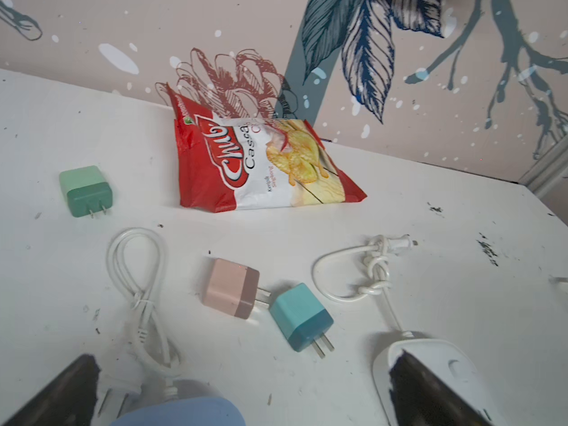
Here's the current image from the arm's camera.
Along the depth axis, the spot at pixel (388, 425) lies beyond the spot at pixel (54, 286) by 39 millimeters.
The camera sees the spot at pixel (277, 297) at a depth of 296 millimeters.
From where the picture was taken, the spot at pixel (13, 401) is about 189 millimeters away.
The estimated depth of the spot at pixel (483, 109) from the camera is 666 millimeters.
